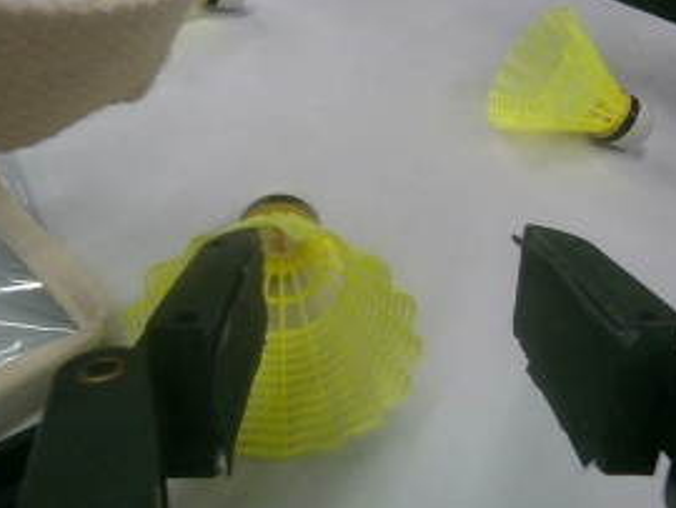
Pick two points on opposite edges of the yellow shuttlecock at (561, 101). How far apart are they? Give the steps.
Physical size: about 4.9 cm
Edge pixels: (522, 132), (605, 68)
Size in pixels = sqrt((605 - 522)^2 + (132 - 68)^2) = 105 px
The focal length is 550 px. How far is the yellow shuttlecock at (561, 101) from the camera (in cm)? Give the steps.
Depth = focal length * physical size / size in pixels = 550 * 4.9 / 105 = 25.7 cm
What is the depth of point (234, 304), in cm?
7.8
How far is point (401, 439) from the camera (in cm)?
14.8
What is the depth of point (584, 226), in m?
0.24
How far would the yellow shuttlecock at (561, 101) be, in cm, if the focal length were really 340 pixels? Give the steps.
Depth = focal length * physical size / size in pixels = 340 * 4.9 / 105 = 15.9 cm
